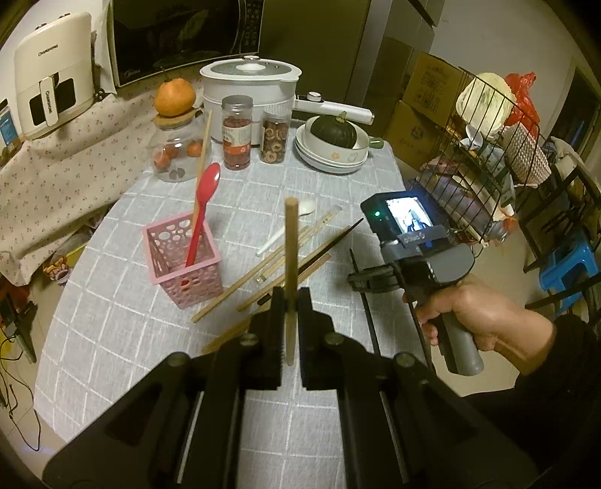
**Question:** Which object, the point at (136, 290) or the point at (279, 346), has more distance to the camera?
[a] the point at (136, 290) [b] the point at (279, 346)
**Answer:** a

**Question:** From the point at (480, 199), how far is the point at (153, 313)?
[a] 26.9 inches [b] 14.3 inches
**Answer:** a

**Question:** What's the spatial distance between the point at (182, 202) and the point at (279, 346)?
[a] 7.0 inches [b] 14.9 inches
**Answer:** b

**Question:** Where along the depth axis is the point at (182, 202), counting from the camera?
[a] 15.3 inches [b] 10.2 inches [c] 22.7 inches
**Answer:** a

